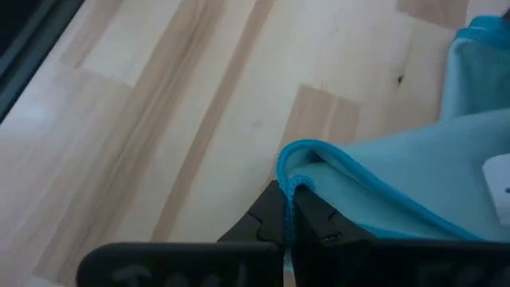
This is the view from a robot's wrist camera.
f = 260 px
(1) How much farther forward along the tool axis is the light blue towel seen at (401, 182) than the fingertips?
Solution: About 2.0 centimetres, forward only.
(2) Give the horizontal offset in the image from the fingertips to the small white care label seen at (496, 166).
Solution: Looks like 11.1 centimetres right.
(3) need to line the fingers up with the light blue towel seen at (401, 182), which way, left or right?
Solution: I'm going with right.
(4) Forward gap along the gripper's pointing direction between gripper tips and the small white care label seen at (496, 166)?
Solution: Still 2.2 centimetres.
